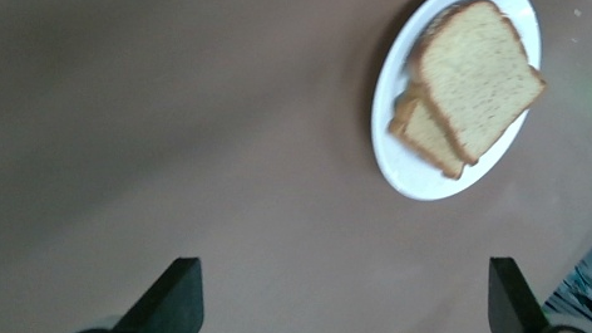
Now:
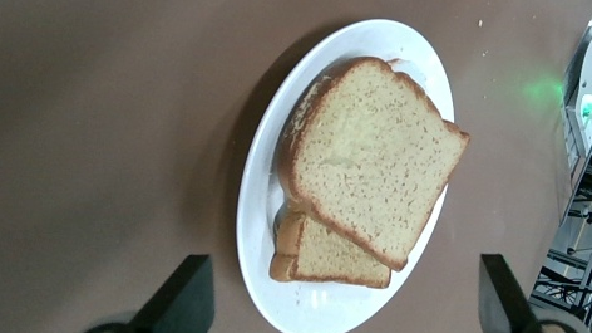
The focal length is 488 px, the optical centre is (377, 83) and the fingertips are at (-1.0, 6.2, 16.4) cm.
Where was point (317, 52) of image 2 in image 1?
out of view
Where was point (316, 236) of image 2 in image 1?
[421, 117]
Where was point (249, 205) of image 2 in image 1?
[386, 77]
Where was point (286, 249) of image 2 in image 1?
[400, 117]
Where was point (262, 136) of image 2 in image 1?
[405, 33]
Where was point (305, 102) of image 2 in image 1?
[438, 18]
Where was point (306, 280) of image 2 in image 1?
[407, 144]
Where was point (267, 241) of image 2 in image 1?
[389, 109]
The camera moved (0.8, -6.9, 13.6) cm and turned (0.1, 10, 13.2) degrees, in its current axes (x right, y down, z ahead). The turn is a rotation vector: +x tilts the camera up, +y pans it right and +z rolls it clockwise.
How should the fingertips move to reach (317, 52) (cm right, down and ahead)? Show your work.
In image 1: out of view, so can't triangulate
Depth by eye ≈ 30.1 cm
Right of the camera = (x - centre x) · depth / focal length = (317 - 377) · 30.1 / 488 = -3.7 cm
Down from the camera = (y - centre y) · depth / focal length = (52 - 83) · 30.1 / 488 = -1.9 cm
From the fingertips = (right, down, depth) - fingertips = (-3.7, -1.9, 30.1) - (-1.0, 6.2, 16.4) = (-2.7, -8.1, 13.7) cm
Between the fingers? no
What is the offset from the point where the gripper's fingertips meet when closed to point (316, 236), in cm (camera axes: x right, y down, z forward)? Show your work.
In image 1: (421, 117)
Lens distortion: small
Corrected for the turn = (421, 117) rotated by (-0.1, -10, -13.2) degrees = (343, 117)
Parallax in y = 117 - 236 = -119 px
Pixels from centre = 117 - 83 = 34 px
Depth = (focal length · move down - pixels from centre · move ahead) / parallax = (488 · (-6.9) - 34 · 13.6) / (-119) = (-3367.2 - 462.4) / (-119) = -3829.6 / (-119) = 32.2 cm
Right of the camera = (x - centre x) · depth / focal length = (316 - 377) · 32.2 / 488 = -4.0 cm
Down from the camera = (y - centre y) · depth / focal length = (236 - 83) · 32.2 / 488 = 10.1 cm
From the fingertips = (right, down, depth) - fingertips = (-4.0, 10.1, 32.2) - (-1.0, 6.2, 16.4) = (-3.0, 3.9, 15.8) cm
Between the fingers? no
